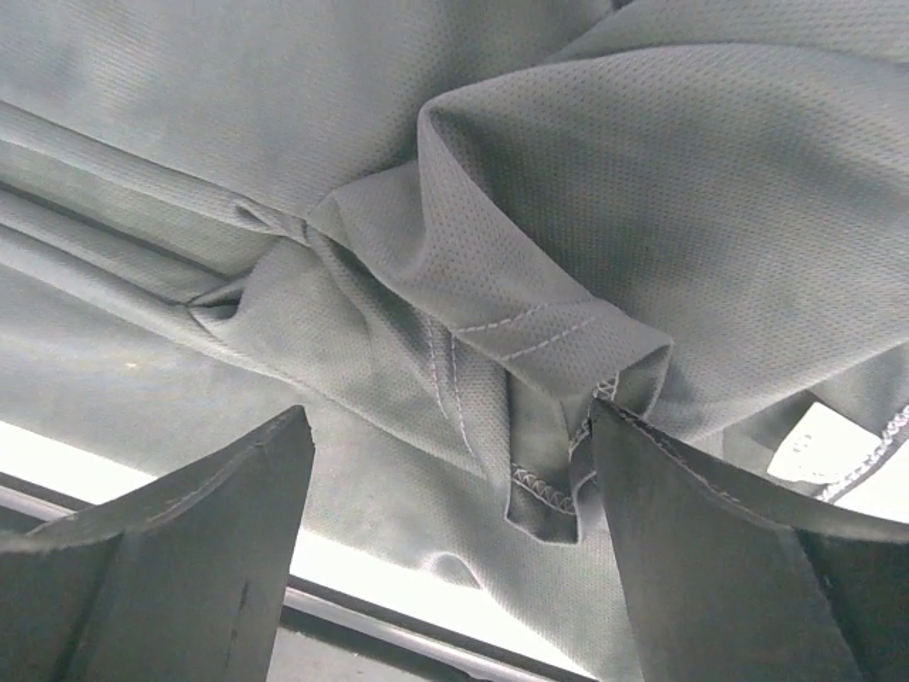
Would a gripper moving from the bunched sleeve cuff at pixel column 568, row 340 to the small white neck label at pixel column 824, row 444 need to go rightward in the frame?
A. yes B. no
A. yes
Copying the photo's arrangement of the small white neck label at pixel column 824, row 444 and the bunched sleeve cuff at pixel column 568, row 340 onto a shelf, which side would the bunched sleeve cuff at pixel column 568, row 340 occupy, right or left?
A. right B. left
B. left
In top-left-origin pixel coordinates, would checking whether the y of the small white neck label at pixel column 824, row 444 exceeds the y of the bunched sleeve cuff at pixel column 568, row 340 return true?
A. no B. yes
B. yes
